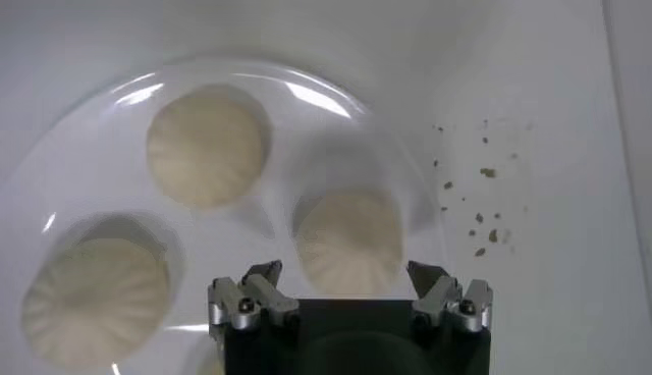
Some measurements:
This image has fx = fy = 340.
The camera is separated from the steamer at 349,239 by 10.7 in.
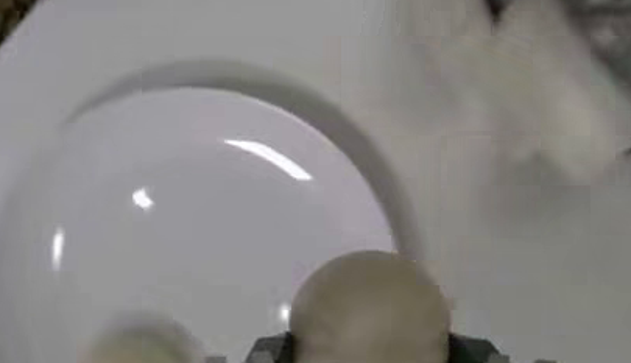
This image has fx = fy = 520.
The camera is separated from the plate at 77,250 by 16.2 in.
